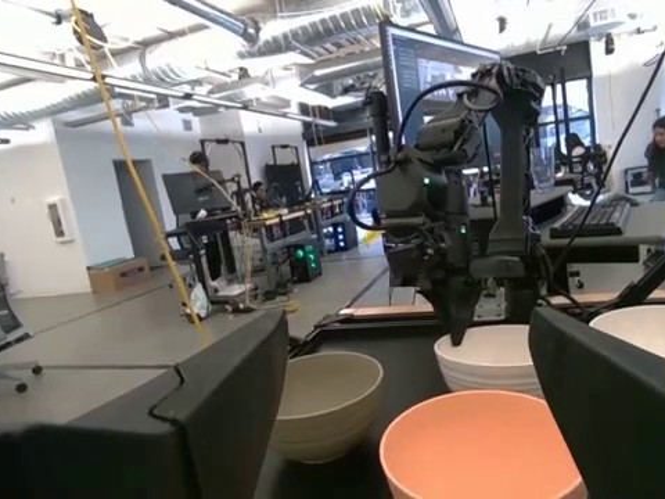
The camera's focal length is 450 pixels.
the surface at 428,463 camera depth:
14.5 inches
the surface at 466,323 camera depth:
20.6 inches
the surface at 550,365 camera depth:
3.6 inches
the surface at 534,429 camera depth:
14.1 inches
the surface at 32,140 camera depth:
235.1 inches
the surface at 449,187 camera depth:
20.3 inches
